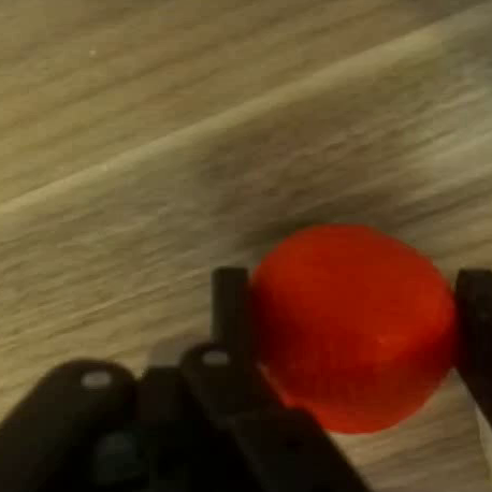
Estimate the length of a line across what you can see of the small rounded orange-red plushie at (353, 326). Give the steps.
True size ~ 4.1 cm
Endpoints: (353, 226), (353, 432)
Size in the image = 432 - 226 = 206 px
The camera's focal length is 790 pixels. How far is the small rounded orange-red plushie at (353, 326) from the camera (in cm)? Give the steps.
Depth = focal length * true size / size in the image = 790 * 4.1 / 206 = 15.7 cm
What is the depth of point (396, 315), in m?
0.147
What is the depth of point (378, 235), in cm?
16.5
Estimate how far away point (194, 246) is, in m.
0.191
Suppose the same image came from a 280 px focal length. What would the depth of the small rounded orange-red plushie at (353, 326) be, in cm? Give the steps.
Depth = focal length * true size / size in the image = 280 * 4.1 / 206 = 5.6 cm
